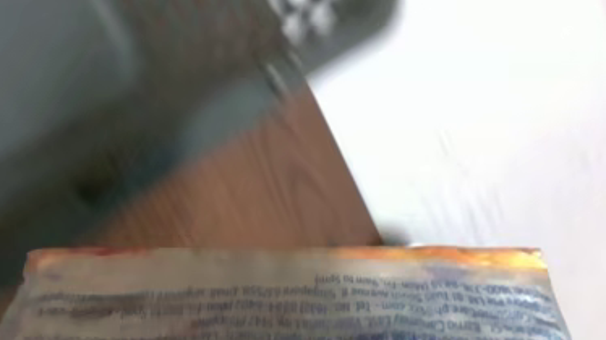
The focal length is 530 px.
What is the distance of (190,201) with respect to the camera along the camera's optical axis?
20.83 inches

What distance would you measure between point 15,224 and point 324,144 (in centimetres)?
39.6

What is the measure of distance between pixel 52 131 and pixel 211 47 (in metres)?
0.141

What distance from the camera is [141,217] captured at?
487 millimetres

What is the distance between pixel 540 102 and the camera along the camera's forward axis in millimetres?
554

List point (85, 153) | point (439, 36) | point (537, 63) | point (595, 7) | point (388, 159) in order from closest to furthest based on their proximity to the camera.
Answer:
point (85, 153) → point (595, 7) → point (537, 63) → point (439, 36) → point (388, 159)

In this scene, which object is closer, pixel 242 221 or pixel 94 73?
pixel 94 73

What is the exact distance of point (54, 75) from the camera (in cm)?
42.0

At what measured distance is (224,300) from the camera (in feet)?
0.207

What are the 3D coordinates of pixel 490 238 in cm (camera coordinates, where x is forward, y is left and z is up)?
(65.6, -23.5, -8.7)

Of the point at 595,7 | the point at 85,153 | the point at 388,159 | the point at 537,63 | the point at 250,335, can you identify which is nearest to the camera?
the point at 250,335

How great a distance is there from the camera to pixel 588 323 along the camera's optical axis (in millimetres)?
633

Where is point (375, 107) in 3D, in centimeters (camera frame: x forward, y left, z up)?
(66.3, -8.9, 7.6)

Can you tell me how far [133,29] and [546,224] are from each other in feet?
1.609

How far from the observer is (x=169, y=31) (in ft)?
1.508

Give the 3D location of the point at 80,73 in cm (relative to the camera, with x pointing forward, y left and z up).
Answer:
(43.5, 18.1, 7.8)

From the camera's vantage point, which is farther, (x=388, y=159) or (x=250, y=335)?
(x=388, y=159)

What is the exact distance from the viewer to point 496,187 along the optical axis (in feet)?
2.038

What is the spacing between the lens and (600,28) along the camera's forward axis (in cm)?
49.7

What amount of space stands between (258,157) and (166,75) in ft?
0.549

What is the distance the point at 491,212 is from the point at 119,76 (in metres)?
0.447

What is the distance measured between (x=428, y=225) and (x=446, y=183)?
72mm

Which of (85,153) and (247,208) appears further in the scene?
(247,208)
